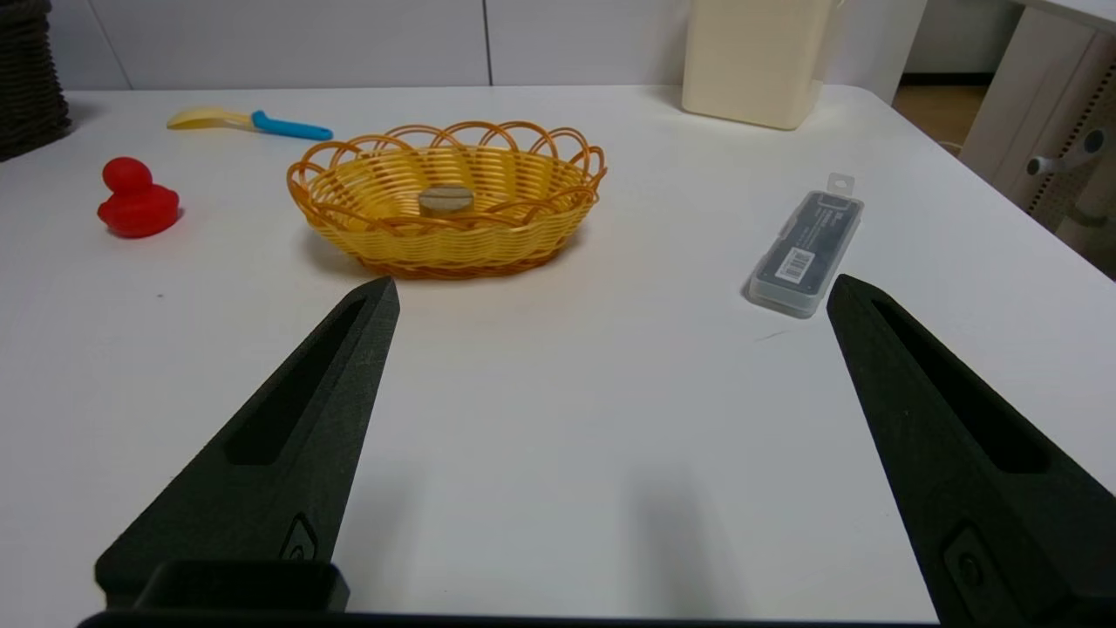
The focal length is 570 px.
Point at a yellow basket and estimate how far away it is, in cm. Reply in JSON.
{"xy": [358, 180], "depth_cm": 35.1}
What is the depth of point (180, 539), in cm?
6.3
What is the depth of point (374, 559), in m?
0.197
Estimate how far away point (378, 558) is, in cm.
19.7
